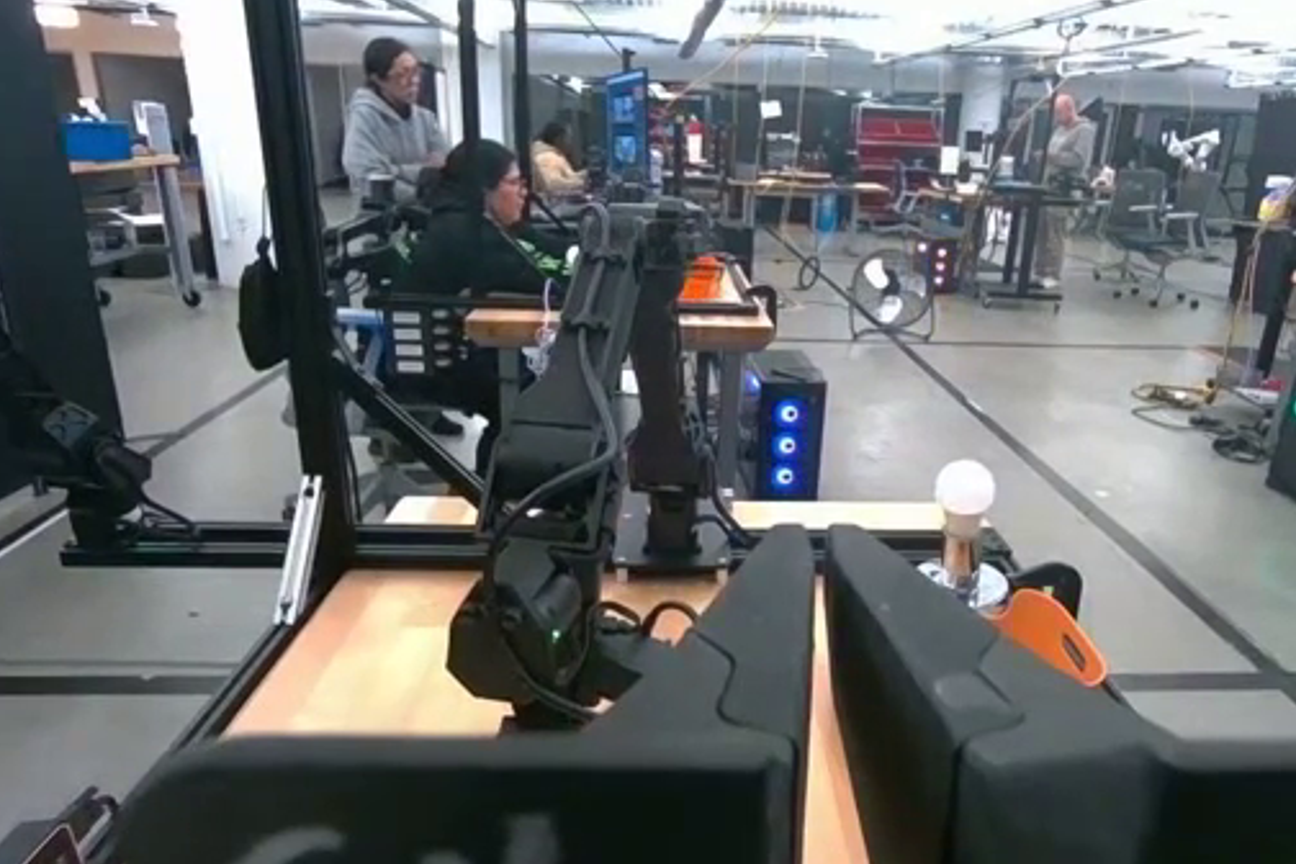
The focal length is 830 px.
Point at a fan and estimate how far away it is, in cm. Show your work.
Location: (888, 286)
Endpoints: (850, 294), (930, 288)
Size in the image = sqrt((930 - 850)^2 + (294 - 288)^2) = 80 px
True size: about 56.1 cm
Depth = focal length * true size / size in the image = 830 * 56.1 / 80 = 582.0 cm
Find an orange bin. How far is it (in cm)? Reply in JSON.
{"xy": [1037, 623], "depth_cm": 72.8}
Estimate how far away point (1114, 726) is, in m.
0.058
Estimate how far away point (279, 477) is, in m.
3.171
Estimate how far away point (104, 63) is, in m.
4.945
